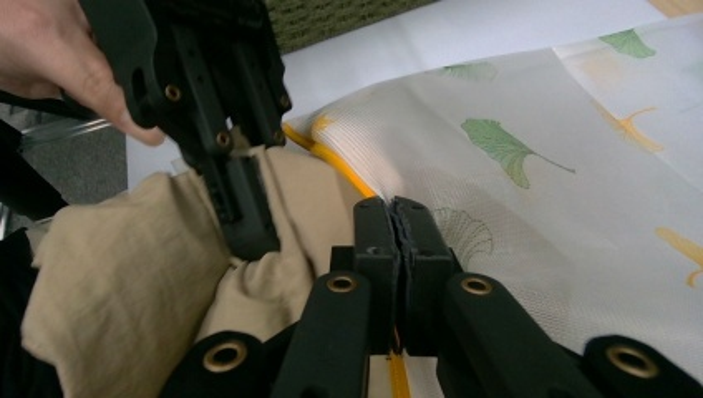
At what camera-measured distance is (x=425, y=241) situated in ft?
0.272

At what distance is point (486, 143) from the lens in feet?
0.911

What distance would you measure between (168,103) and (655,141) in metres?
0.317

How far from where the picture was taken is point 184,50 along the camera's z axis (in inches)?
5.31

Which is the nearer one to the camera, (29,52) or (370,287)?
(370,287)

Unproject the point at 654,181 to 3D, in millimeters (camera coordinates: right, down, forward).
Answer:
(211, -13, 247)

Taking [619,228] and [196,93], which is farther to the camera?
[619,228]

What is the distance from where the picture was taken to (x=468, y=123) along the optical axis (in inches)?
11.30

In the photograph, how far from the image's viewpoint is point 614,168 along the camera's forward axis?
0.255 m

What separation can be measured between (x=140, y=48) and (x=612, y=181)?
0.954 ft

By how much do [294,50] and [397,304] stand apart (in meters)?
0.328

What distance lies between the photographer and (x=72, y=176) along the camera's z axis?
43.22 inches

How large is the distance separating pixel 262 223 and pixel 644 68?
1.067 feet

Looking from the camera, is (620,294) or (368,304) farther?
(620,294)

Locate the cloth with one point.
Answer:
(116, 282)

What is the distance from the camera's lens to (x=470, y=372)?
2.43 inches

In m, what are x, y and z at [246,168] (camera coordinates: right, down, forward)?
(-0.046, -0.014, 0.160)

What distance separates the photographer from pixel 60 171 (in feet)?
3.648
